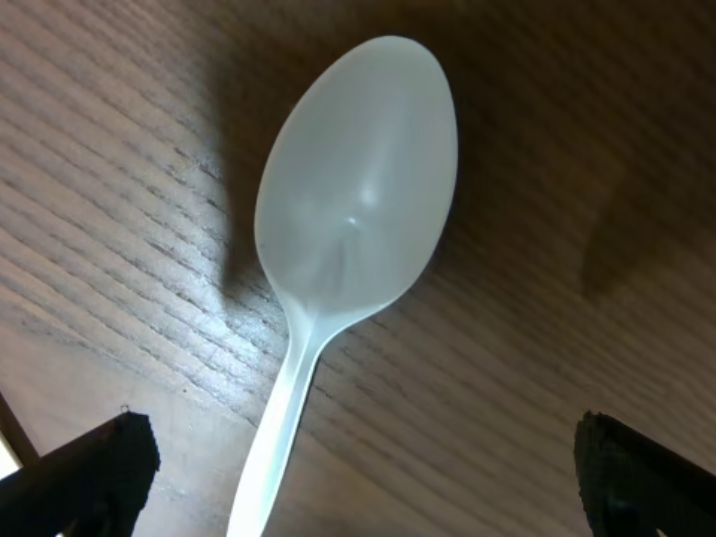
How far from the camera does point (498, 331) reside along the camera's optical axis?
0.396ft

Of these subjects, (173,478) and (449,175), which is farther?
(173,478)

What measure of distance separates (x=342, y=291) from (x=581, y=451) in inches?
2.30

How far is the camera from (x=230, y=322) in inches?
4.88

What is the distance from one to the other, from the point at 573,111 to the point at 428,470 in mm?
103

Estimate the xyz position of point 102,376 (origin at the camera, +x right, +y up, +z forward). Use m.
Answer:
(-0.071, -0.030, 0.134)

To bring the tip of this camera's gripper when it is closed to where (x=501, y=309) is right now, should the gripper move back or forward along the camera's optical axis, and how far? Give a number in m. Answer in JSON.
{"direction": "forward", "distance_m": 0.023}

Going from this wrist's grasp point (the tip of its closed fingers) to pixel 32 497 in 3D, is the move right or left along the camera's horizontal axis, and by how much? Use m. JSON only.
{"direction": "left", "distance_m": 0.042}

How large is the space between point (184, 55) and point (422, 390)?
98 millimetres

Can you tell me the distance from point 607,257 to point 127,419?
10.7cm

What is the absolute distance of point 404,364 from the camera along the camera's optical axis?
0.415 ft

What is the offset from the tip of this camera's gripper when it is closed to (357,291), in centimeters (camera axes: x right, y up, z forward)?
(0.1, 2.9, 1.6)

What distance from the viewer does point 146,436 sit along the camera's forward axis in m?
0.095

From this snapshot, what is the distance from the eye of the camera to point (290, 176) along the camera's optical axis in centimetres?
10.3

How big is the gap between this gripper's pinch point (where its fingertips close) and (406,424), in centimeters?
4.3

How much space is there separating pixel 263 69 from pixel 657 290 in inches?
4.03

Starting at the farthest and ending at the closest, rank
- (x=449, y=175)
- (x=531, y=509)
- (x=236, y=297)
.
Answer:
(x=531, y=509) > (x=236, y=297) > (x=449, y=175)

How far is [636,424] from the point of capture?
130 mm

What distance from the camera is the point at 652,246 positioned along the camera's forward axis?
0.360 feet

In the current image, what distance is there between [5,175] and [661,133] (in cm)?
14.6

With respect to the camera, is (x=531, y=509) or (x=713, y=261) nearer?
(x=713, y=261)

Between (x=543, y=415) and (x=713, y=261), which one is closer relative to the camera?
(x=713, y=261)

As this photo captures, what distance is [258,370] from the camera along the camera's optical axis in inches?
5.10

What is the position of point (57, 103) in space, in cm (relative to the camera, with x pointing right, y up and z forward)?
(-6.5, 3.6, 10.4)

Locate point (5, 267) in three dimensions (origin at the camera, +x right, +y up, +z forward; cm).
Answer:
(-8.9, 0.0, 12.1)

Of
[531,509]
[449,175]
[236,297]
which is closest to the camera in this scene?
[449,175]

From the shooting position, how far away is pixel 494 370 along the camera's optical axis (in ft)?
0.412
